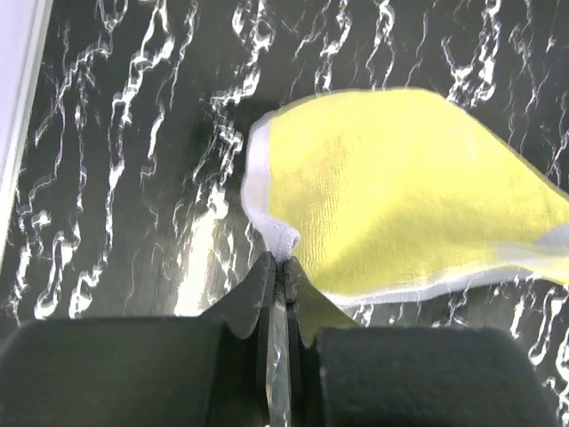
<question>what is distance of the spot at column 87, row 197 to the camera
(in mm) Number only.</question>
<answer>409</answer>
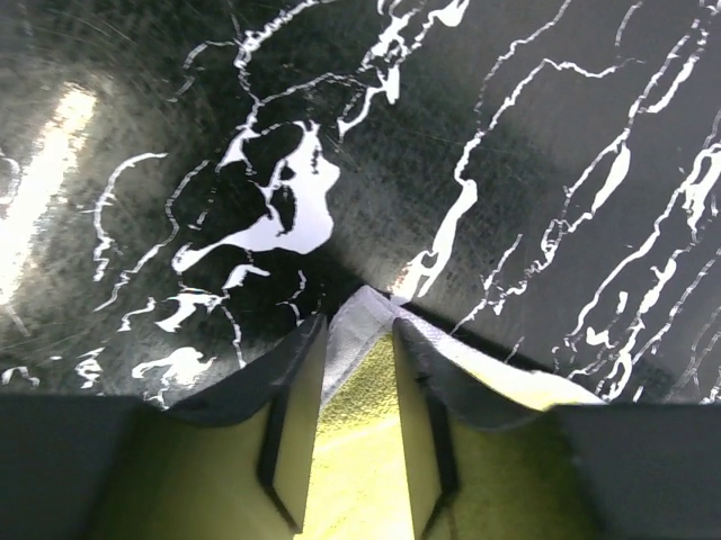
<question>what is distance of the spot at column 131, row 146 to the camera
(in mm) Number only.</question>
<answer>114</answer>
